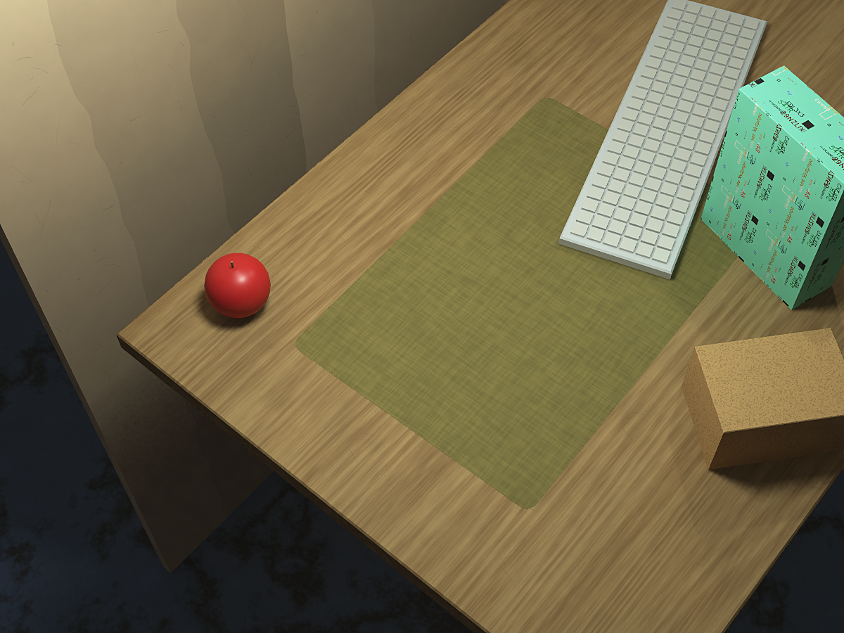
**Question:** Compare the depth of the keyboard seen at (665, 138) and the box seen at (766, 398); which is closer to the camera?
**Answer:** The box.

**Question:** Camera-to-spot at (224, 290) range? (Unit: centimeters) No need to be exact.
**Answer:** 125 centimetres.

**Question:** How distant is the keyboard seen at (665, 138) from the box seen at (766, 398)? (Unit: centimeters) No need to be exact.
**Answer:** 40 centimetres.

**Question:** What is the depth value of the spot at (200, 55)? (Unit: centimeters) No need to be exact.
**Answer:** 137 centimetres.

**Question:** Order the spot at (744, 354) and the spot at (685, 48) by distance to the camera: which is closest?
**Answer:** The spot at (744, 354).

